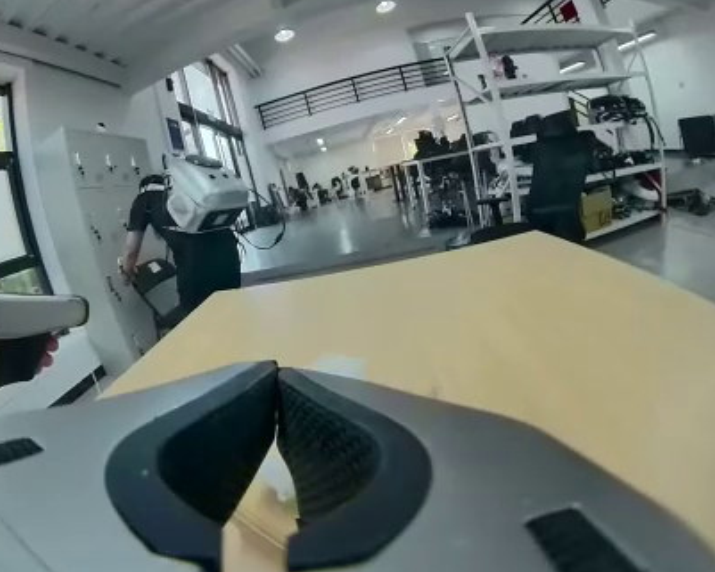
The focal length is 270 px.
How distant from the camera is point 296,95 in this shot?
3882 mm

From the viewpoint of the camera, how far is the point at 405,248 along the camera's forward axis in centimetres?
243.9

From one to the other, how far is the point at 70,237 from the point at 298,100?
422.0 cm

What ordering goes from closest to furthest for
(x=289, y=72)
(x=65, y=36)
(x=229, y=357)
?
(x=229, y=357), (x=65, y=36), (x=289, y=72)

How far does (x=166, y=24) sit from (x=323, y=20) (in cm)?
360.4

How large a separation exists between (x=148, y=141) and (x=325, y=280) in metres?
2.955

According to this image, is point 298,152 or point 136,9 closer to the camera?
point 136,9

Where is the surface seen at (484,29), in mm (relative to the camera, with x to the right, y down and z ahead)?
(1026, -1710, 1387)

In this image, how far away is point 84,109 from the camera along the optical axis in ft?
4.012

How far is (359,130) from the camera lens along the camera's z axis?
4.282 meters

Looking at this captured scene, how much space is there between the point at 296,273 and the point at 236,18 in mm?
2426

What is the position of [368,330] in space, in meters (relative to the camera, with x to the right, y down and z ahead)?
(0.020, 0.079, 0.490)

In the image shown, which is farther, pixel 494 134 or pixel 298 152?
pixel 494 134

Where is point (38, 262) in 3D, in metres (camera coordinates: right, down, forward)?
(-2.278, -0.048, 1.113)

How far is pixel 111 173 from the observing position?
1266 millimetres

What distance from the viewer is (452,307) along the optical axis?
50.8 centimetres

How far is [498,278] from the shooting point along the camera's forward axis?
0.559 m

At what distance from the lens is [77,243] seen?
44.04 inches

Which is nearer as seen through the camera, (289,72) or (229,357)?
(229,357)

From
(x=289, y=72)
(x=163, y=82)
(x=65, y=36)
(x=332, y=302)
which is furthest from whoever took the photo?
(x=289, y=72)

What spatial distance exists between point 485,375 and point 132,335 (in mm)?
2011

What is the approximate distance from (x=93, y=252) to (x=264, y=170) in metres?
3.484

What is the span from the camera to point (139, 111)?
6.265 ft
